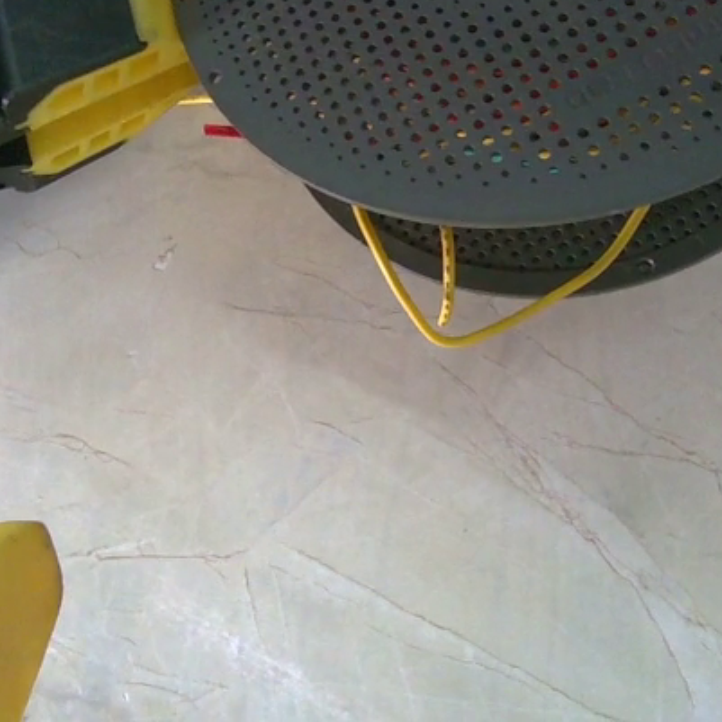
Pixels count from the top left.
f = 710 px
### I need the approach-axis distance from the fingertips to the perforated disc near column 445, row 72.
Around 0.099 metres

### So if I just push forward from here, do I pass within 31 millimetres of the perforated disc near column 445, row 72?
No

